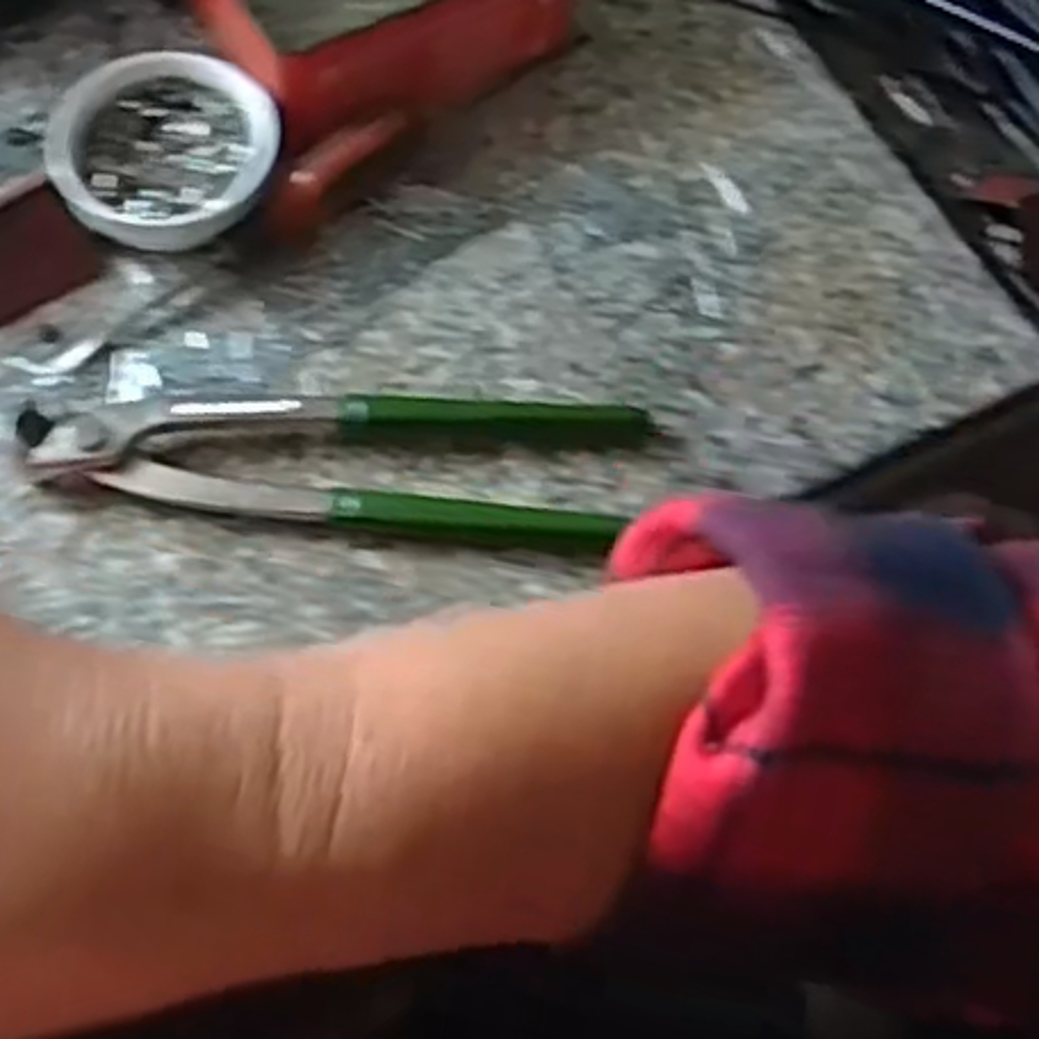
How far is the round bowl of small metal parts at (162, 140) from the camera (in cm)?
46.8
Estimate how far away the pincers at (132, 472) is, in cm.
42.6
